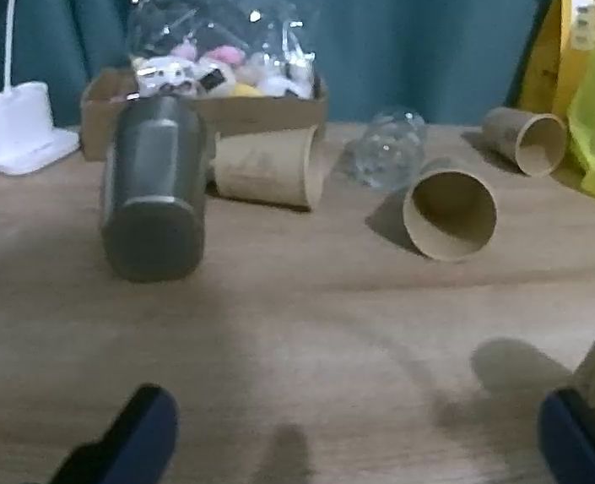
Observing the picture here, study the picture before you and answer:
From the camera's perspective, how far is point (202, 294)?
1.126 ft

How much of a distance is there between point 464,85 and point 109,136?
43.6cm

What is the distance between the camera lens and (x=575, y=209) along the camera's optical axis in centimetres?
46.5

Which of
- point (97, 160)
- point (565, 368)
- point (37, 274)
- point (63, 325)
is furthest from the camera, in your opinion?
point (97, 160)

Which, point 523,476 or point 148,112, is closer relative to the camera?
point 523,476

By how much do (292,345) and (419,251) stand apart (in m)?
0.144

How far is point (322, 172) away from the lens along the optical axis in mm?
512

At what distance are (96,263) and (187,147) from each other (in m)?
0.110

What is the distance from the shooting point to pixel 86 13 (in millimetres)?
517

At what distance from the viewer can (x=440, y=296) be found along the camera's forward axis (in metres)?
0.346

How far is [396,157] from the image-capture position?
475mm

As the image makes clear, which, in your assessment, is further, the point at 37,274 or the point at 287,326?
the point at 37,274

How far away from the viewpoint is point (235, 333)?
1.023 feet

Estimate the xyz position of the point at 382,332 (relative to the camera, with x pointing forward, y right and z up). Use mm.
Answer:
(315, 52, -56)

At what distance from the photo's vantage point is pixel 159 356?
29.1 cm

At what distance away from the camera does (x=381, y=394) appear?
0.271m

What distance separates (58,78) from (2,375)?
408mm

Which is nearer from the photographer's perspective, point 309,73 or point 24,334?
point 24,334

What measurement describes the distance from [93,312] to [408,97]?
495 mm

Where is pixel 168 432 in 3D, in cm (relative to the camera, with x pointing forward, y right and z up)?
(10.8, -3.0, -4.2)

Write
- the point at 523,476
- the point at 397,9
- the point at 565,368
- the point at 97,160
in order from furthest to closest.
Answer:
the point at 397,9, the point at 97,160, the point at 565,368, the point at 523,476

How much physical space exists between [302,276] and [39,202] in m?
0.272

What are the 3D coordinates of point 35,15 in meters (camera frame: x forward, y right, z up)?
(0.498, -0.305, 0.257)
